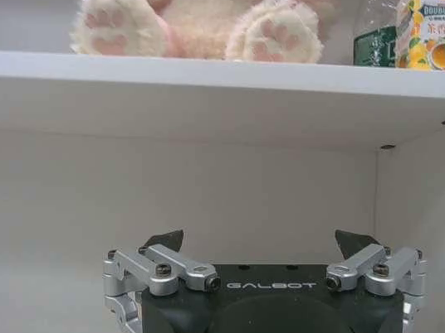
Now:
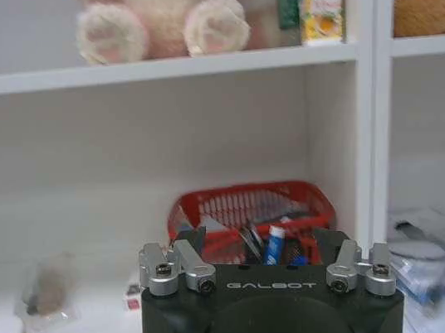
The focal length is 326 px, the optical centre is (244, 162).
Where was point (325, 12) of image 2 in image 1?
[444, 38]
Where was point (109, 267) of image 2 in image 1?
out of view
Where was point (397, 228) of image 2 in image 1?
out of view
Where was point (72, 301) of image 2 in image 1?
out of view
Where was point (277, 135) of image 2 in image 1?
[329, 242]
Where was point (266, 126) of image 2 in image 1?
[315, 226]
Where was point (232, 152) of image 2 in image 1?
[260, 254]
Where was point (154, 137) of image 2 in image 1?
[161, 213]
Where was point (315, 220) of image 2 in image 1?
out of view
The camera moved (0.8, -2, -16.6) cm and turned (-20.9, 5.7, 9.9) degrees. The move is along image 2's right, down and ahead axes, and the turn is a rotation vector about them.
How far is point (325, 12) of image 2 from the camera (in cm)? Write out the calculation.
Match in image 1: (444, 38)
Lens distortion: small
With the camera's turn undone = (444, 38) rotated by (20.9, -5.7, -9.9) degrees = (407, -155)
Shift in y = -155 - 12 = -167 px
Pixels from centre = -155 - 162 = -317 px
Depth = (focal length * move down - pixels from centre * move ahead) / shift = (326 * (-2) - (-317) * (-16.6)) / (-167) = (-652 - 5262.2) / (-167) = -5914.2 / (-167) = 35.4 cm
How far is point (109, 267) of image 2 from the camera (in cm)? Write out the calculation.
Match in image 1: out of view, so can't triangulate
Depth by eye ~ 59.2 cm
